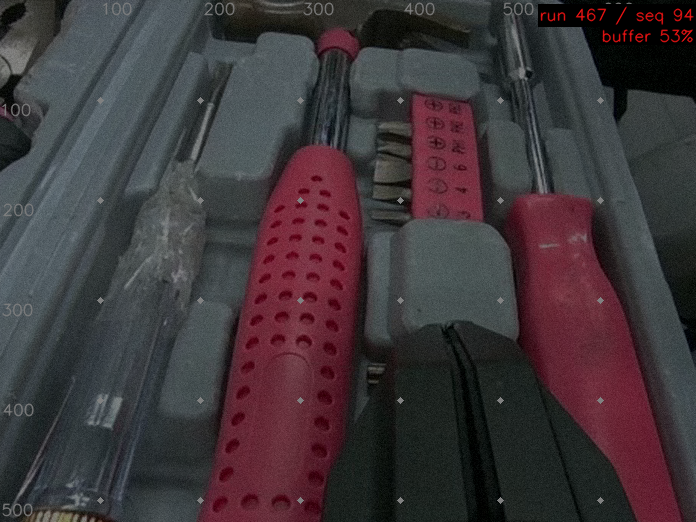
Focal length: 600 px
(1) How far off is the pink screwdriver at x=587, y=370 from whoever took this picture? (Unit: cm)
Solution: 10.0
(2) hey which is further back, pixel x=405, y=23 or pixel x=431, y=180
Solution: pixel x=405, y=23
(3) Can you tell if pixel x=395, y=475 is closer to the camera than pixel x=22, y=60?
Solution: Yep.
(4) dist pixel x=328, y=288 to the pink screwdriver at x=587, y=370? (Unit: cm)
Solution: 4.8
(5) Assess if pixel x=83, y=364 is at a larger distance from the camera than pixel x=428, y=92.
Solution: Nope.
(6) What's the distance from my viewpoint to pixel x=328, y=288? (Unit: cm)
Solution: 10.9
